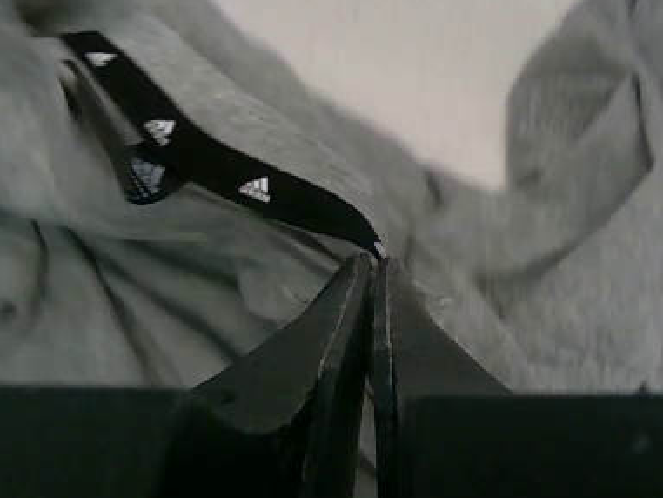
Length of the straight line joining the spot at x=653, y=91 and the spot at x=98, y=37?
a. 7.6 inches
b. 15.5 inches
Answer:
a
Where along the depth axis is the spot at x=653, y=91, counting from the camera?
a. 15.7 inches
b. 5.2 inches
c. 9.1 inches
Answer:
c
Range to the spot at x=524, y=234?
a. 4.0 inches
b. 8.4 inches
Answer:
b
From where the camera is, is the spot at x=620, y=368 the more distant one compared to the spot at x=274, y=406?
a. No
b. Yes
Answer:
b
